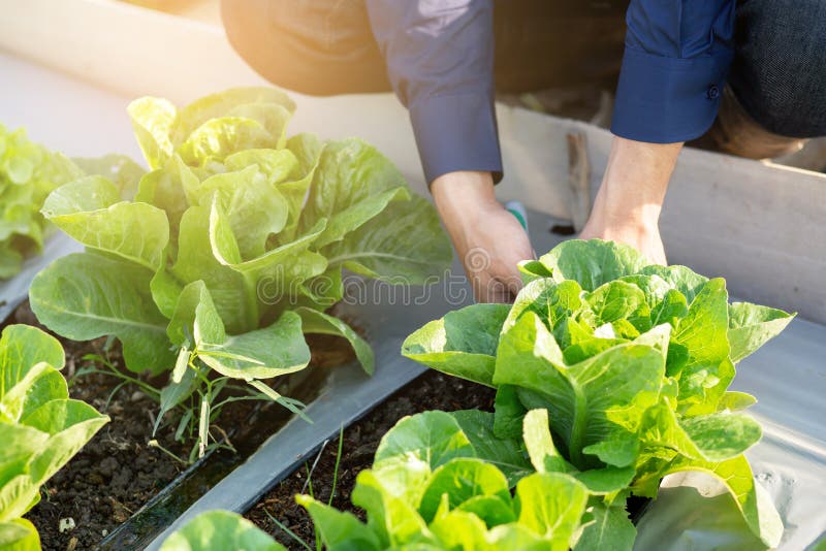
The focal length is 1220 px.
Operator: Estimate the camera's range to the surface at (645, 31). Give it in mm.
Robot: 1104 mm
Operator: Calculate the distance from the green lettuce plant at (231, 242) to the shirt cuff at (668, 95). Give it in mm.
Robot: 420 mm
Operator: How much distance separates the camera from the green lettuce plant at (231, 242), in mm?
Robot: 1083 mm
